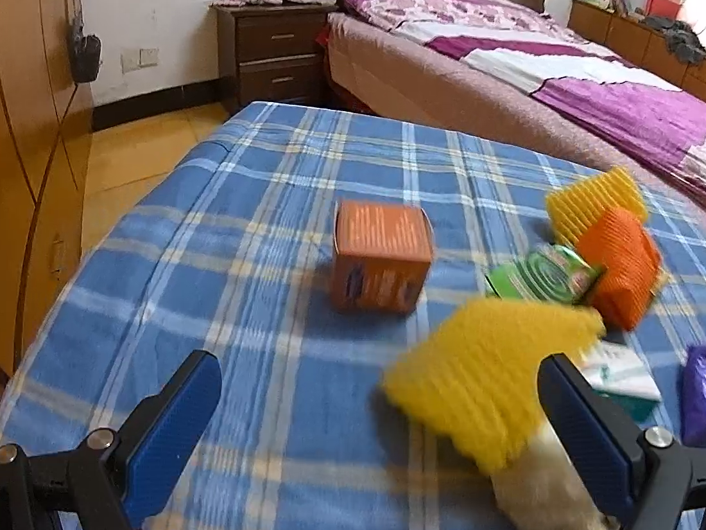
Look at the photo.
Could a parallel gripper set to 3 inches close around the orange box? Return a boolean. True
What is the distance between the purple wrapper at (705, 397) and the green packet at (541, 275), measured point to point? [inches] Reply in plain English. distance from the purple wrapper to the green packet is roughly 5.5 inches
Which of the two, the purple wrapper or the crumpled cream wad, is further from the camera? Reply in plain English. Between the purple wrapper and the crumpled cream wad, the more distant from the lens is the purple wrapper.
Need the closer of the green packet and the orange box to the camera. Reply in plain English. Checking the green packet against the orange box, the one with less depth is the orange box.
